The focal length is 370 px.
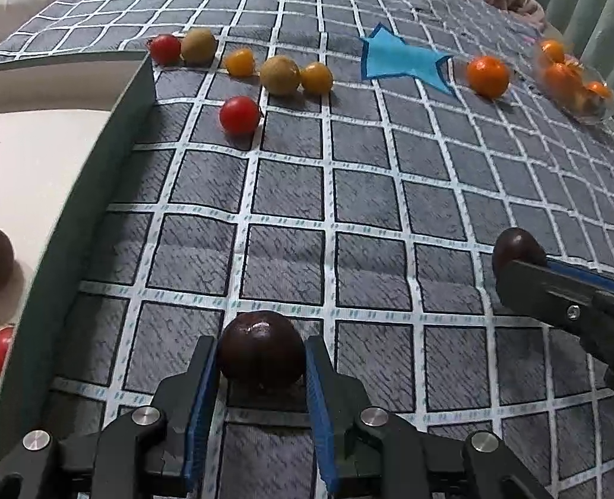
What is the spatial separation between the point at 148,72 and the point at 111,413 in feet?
0.584

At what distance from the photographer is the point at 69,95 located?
18.5 centimetres

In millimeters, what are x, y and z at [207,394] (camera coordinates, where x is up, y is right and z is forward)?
(-40, -26, 92)

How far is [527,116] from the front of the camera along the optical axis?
0.282m

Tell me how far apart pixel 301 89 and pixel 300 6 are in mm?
170

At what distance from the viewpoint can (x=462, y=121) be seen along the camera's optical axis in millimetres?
247

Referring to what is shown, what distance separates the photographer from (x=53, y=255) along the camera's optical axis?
108 mm

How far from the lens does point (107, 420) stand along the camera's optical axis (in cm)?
10.8

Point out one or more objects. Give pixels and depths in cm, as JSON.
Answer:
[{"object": "tray", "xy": [79, 188], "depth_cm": 12.3}, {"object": "dark plum", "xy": [261, 352], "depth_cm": 10.6}, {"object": "checked cloth", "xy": [436, 215], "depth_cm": 18.8}]

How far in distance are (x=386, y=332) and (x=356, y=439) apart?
7.5cm

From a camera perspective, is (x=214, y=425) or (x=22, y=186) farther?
(x=22, y=186)

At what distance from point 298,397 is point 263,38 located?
0.845ft

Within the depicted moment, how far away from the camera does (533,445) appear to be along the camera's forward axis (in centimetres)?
12.9

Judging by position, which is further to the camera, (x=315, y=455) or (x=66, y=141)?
(x=66, y=141)

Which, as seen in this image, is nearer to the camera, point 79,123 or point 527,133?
point 79,123

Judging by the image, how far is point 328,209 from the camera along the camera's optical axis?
6.94 inches

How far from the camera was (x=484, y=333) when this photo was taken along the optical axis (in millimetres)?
155

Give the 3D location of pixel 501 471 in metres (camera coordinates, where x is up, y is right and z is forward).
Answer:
(-0.045, 0.042, 0.058)
